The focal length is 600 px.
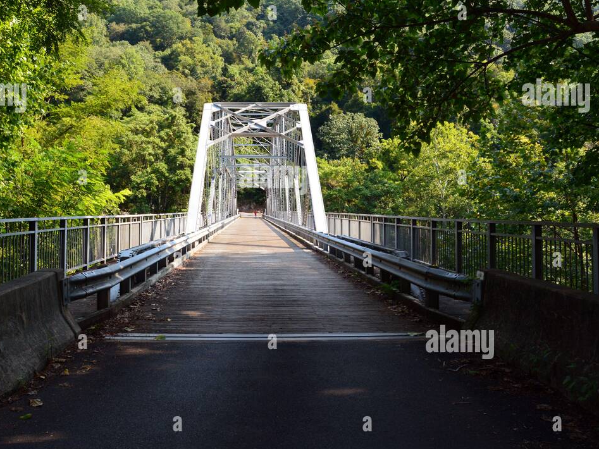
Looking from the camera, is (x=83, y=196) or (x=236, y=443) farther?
(x=83, y=196)

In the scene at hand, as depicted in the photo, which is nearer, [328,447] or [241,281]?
[328,447]

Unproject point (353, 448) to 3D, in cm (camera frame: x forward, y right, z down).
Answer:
(365, 32, 135)

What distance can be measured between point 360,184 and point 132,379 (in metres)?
48.7

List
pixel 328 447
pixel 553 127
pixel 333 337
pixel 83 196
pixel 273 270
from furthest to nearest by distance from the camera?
pixel 83 196 > pixel 273 270 > pixel 553 127 > pixel 333 337 > pixel 328 447

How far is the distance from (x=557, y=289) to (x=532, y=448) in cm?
171

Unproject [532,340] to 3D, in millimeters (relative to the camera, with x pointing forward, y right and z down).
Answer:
(5257, 1999, 994)

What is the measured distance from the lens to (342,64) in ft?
27.4

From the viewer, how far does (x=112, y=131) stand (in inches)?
1111

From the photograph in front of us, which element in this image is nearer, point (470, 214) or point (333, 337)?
point (333, 337)

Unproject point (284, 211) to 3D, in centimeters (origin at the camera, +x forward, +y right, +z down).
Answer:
(6263, -161, -137)

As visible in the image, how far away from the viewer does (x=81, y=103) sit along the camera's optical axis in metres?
27.1

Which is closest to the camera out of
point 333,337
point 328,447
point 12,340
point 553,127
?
point 328,447

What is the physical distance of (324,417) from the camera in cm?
426

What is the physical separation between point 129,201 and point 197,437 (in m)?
52.5

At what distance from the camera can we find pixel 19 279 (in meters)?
5.67

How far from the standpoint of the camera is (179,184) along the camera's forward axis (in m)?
55.1

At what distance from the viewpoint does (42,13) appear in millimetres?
9775

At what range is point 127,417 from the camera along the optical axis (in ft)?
13.7

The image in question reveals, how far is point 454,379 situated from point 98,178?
17633 millimetres

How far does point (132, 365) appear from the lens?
18.7ft

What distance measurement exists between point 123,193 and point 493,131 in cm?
1559

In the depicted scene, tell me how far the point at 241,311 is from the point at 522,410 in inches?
213
